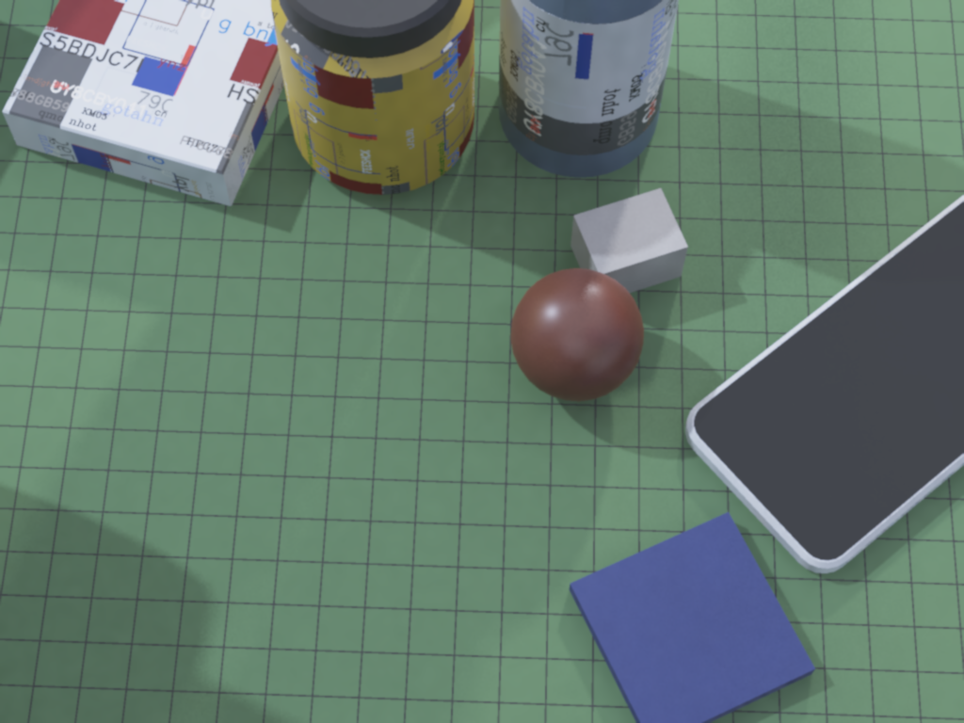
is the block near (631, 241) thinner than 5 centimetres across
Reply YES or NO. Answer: YES
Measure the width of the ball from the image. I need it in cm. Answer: 4.2 centimetres or so.
